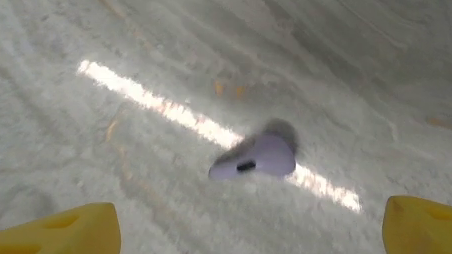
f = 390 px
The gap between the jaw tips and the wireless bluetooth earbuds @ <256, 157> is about 41 mm.
